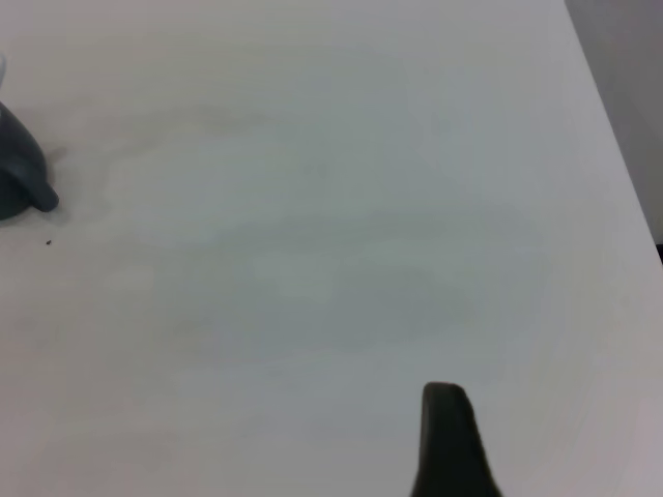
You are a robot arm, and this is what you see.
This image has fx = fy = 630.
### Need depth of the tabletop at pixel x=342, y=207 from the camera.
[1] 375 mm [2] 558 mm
[2] 558 mm

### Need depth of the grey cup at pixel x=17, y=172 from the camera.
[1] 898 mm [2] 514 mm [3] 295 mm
[2] 514 mm

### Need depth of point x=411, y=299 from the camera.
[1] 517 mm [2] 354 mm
[1] 517 mm

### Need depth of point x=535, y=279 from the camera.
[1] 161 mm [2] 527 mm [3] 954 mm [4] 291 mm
[2] 527 mm

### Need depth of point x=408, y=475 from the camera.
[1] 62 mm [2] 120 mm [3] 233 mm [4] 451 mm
[4] 451 mm

